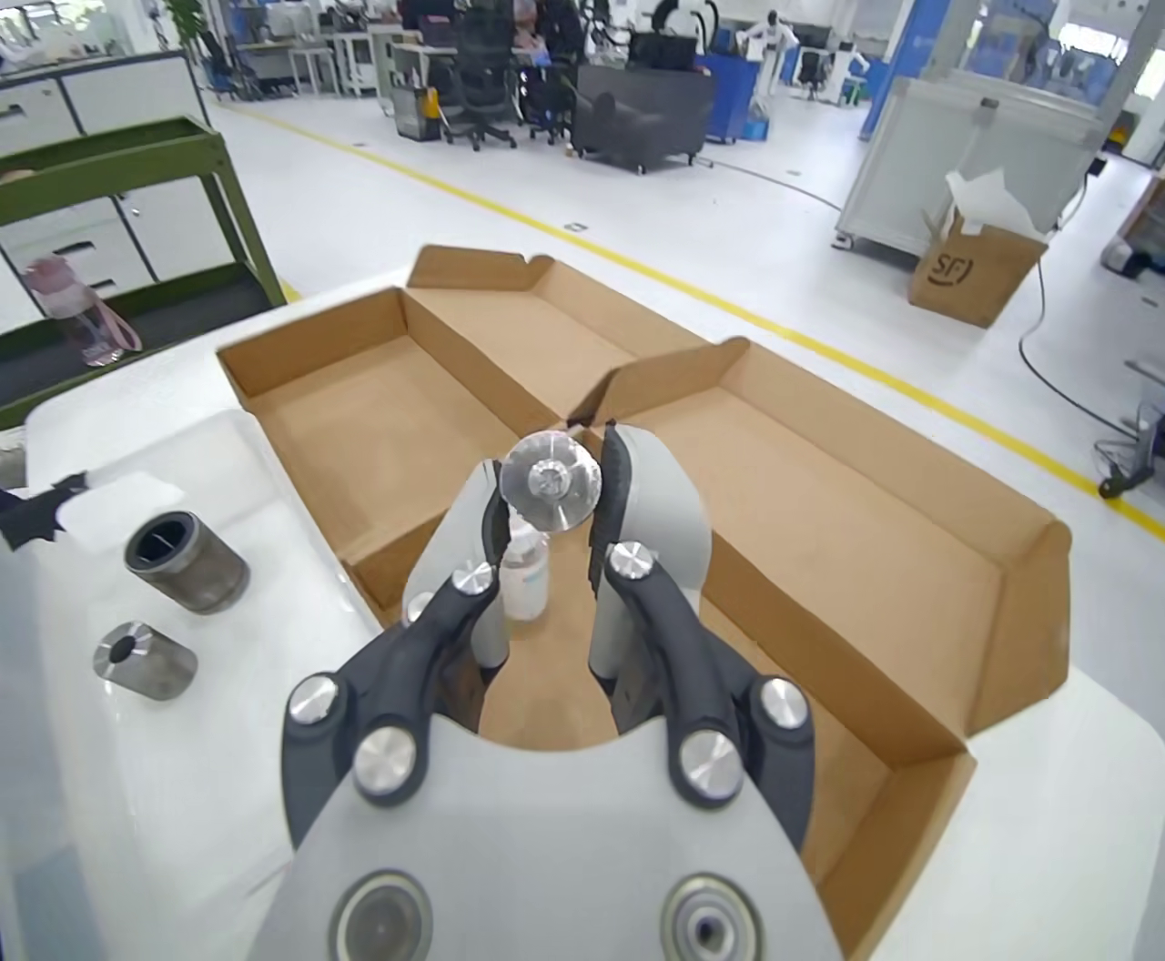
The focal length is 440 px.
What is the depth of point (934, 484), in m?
0.373
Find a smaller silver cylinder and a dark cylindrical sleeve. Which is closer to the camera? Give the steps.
Smaller silver cylinder: at (146, 660), depth ≈ 25.9 cm
Dark cylindrical sleeve: at (187, 561), depth ≈ 28.6 cm
Compare the depths: 25.9 < 28.6
Closer: smaller silver cylinder
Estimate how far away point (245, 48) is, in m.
3.931
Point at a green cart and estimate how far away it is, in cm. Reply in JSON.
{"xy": [122, 173], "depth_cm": 58.9}
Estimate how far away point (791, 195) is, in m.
2.838
